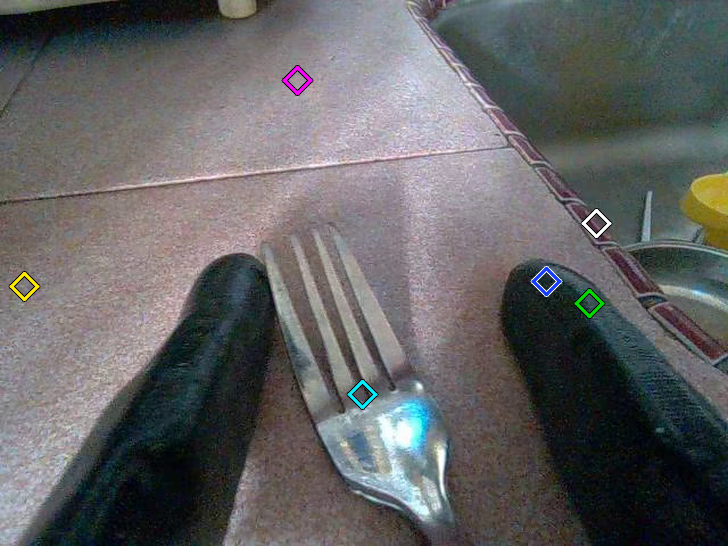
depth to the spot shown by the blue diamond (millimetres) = 90
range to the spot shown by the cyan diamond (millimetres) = 94
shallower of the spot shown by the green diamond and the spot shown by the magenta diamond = spot shown by the green diamond
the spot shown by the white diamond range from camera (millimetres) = 139
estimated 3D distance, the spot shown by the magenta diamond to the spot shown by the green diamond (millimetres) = 166
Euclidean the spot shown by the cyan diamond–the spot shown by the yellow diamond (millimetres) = 95
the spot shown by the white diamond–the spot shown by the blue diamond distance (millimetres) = 62
